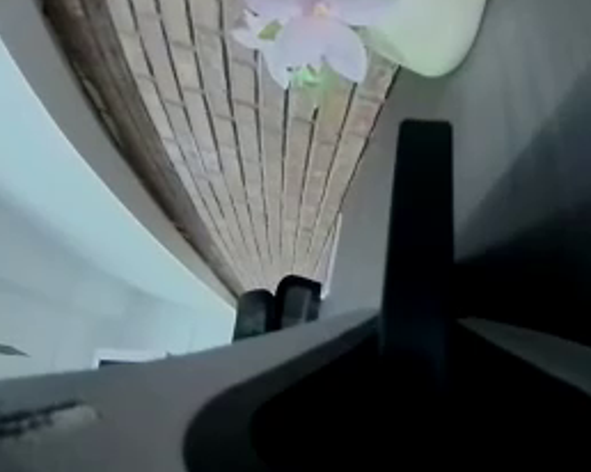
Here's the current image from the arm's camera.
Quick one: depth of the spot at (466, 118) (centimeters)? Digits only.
18.8
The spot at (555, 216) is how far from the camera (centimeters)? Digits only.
9.5
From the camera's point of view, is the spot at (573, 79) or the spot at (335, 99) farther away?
spot at (335, 99)
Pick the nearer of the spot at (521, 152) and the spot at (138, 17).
spot at (521, 152)
